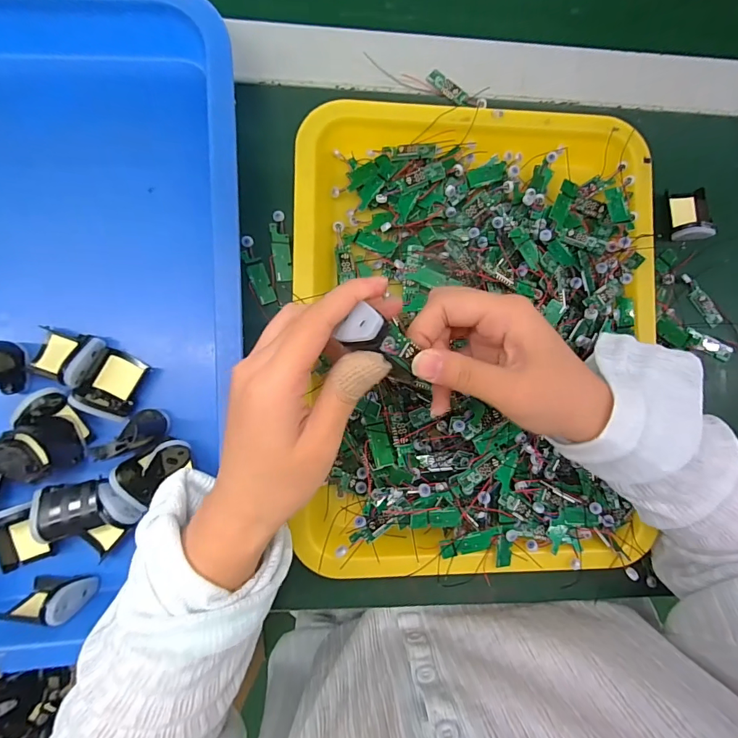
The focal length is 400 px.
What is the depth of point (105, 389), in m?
0.271
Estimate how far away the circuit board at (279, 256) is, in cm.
30.5
